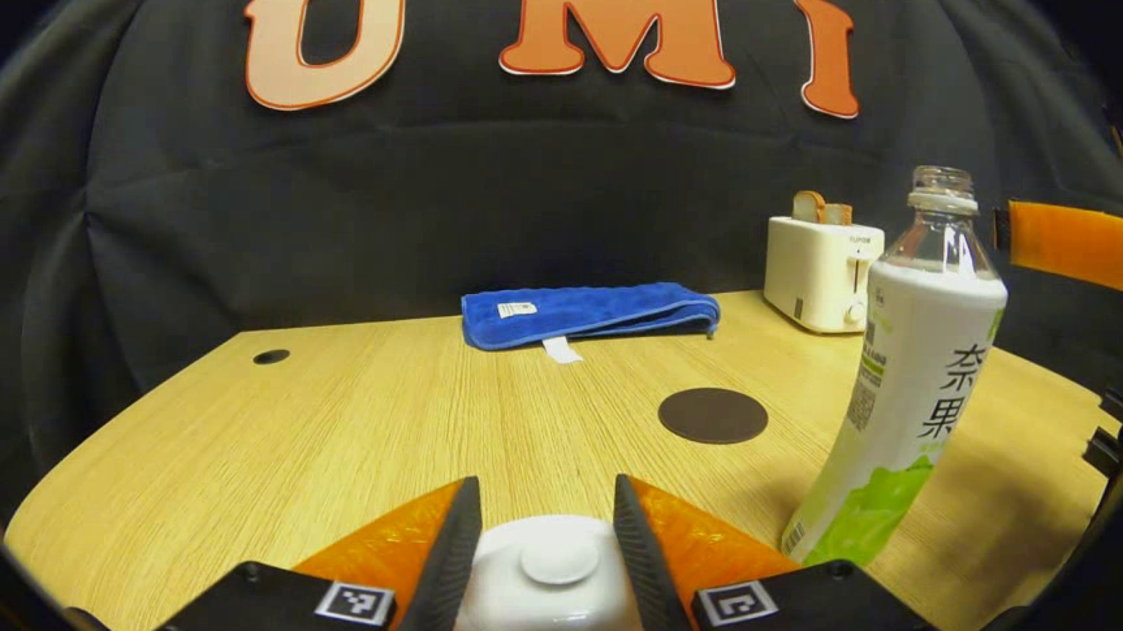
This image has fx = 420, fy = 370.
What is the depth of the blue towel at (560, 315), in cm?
59.0
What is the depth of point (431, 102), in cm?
51.5
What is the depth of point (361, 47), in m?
0.456
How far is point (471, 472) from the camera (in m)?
0.284
